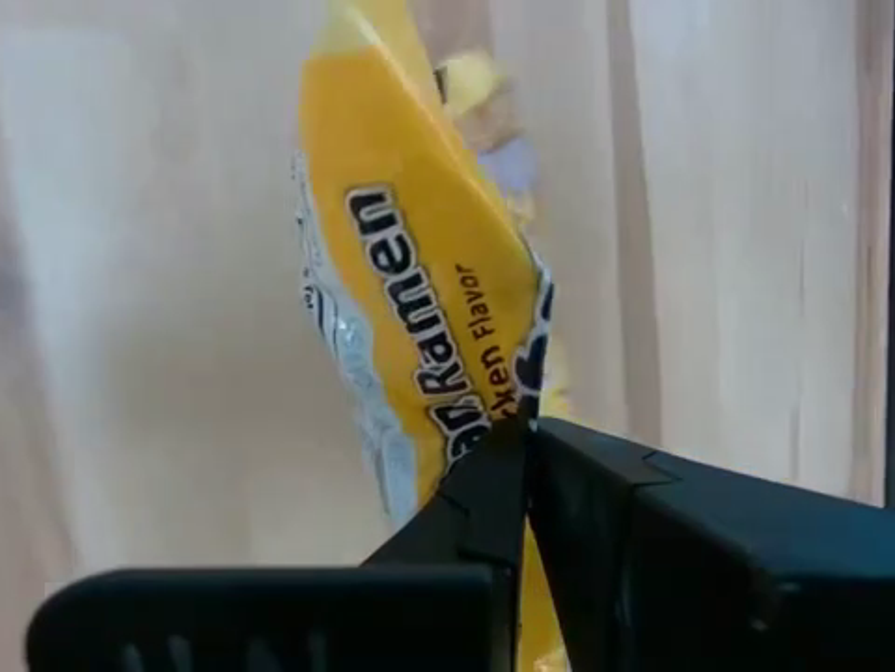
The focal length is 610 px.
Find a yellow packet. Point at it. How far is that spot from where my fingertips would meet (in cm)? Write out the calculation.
Where the fingertips would meet: at (523, 448), depth ≈ 11.0 cm
Yellow packet: at (427, 277), depth ≈ 9.8 cm
Forward = object depth − fingertip depth = 9.8 − 11.0 = -1.2 cm
Right of the fingertips ≈ -1.7 cm
Down from the fingertips ≈ -3.0 cm
Distance = √(forward² + right² + down²) = √((-1.2)² + (-1.7)² + (-3.0)²) = 3.7 cm
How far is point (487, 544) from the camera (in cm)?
6.2
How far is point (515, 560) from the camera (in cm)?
6.0
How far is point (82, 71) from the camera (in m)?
0.15
